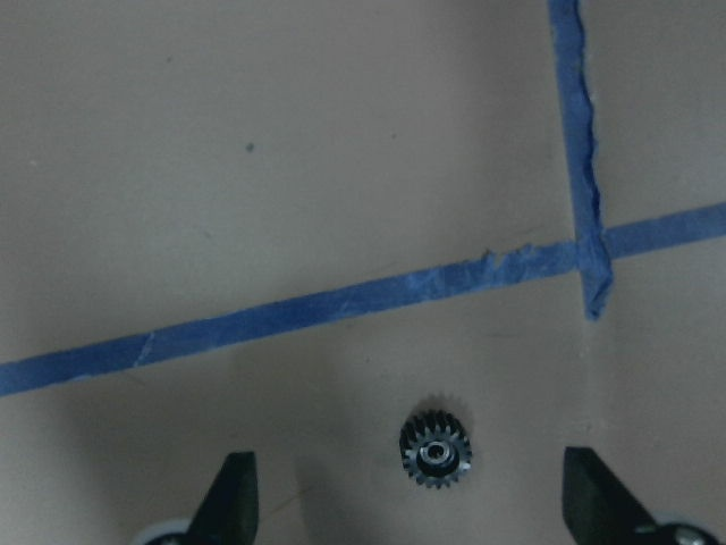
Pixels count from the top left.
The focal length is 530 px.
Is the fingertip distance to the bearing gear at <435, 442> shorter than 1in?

Yes

